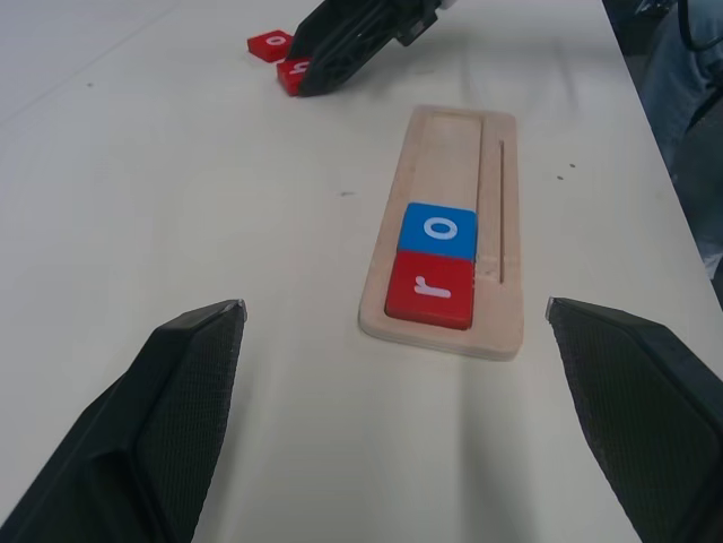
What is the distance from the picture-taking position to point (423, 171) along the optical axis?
21.8 cm

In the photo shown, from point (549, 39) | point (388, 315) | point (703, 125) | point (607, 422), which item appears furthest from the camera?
point (703, 125)

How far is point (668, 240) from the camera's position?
0.637ft

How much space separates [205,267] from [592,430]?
0.15 meters

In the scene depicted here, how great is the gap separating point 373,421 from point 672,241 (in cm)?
15.5

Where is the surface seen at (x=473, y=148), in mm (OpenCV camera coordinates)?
(58, -65, 232)

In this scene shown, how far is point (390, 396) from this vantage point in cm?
14.5

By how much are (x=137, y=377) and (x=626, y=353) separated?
7.9 centimetres

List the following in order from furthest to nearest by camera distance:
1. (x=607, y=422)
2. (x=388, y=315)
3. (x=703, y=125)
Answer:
(x=703, y=125), (x=388, y=315), (x=607, y=422)

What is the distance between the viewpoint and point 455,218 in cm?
18.5

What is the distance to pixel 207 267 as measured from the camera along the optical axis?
0.18 metres

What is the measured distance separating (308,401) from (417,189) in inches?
4.39

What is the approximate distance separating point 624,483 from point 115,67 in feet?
1.18

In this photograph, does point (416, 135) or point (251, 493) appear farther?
point (416, 135)

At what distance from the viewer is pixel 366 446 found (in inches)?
5.29

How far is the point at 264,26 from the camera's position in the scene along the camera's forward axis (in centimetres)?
35.0

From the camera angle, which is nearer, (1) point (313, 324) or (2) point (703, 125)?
(1) point (313, 324)

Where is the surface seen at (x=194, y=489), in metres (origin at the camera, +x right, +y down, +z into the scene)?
(-0.027, 0.035, 0.073)

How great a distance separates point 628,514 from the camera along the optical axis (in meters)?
0.07

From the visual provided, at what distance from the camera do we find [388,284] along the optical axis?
0.17 metres

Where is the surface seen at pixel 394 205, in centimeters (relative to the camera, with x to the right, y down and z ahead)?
(1.5, -3.0, 19.8)

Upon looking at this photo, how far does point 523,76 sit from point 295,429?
269mm
